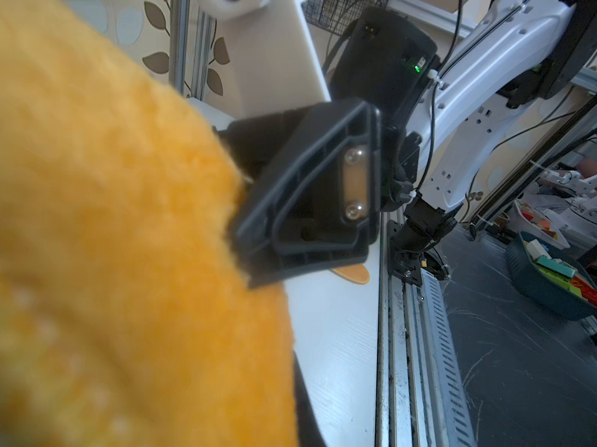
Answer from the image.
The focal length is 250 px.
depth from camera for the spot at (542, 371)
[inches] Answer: 19.1in
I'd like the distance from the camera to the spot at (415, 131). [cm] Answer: 23.6cm
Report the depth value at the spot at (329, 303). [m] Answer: 0.412m
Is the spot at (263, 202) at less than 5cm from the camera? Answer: no
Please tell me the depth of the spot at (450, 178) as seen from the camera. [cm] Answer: 45.0cm
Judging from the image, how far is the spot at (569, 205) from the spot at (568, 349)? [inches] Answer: 34.8in
